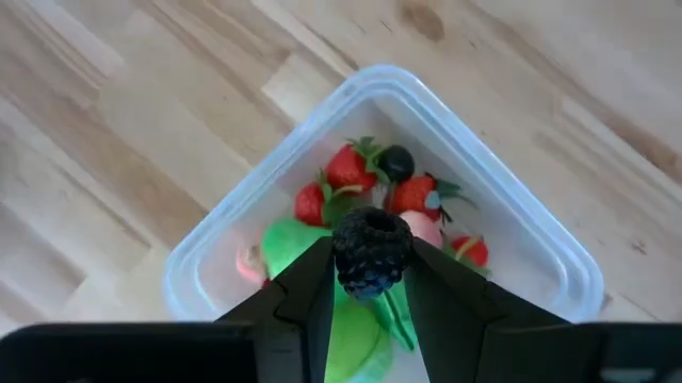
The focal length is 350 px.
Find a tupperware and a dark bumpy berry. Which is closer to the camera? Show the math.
Tupperware: pixel (382, 106), depth ≈ 23.1 cm
Dark bumpy berry: pixel (373, 234), depth ≈ 9.7 cm
Depths: 9.7 < 23.1
Answer: dark bumpy berry
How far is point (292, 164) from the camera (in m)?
0.226
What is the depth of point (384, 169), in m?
0.215
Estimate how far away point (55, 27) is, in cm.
23.3
